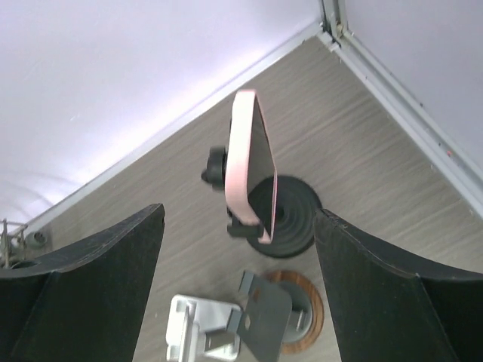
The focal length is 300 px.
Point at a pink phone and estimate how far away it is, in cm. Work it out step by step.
Pixel: (250, 165)
Opposite edges: (250, 90), (250, 225)
Span in pixels = 225 − 90 = 135 px
Real span ≈ 8.6 cm
Distance = focal length × real span ÷ span in pixels = 300 × 8.6 ÷ 135 = 19.1 cm
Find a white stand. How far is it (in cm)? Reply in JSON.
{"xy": [197, 332], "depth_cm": 29.4}
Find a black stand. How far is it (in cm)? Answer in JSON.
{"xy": [299, 203], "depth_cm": 38.1}
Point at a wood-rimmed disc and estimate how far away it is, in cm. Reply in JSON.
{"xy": [281, 275], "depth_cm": 37.4}
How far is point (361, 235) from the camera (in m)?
0.103
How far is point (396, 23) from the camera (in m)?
0.342
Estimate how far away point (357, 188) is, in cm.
37.5
